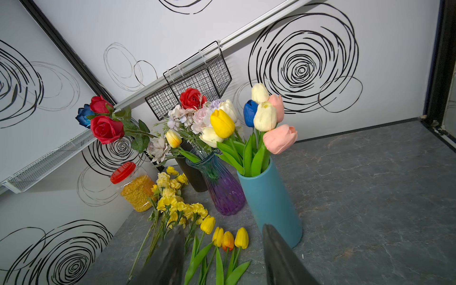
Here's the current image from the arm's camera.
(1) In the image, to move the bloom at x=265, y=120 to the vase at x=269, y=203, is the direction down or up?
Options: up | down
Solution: down
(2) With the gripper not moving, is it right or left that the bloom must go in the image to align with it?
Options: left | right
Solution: left
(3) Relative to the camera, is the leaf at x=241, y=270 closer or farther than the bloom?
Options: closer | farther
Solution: farther
